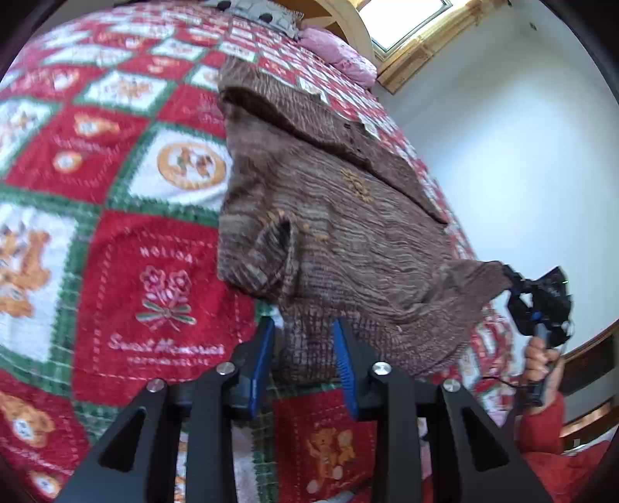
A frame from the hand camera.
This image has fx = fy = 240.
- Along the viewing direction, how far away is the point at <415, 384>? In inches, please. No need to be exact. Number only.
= 3
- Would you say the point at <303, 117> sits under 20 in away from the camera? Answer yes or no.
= yes
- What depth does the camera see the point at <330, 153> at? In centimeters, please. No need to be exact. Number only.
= 26
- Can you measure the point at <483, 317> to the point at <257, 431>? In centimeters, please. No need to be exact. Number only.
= 54
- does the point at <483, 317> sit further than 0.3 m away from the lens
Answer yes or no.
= yes
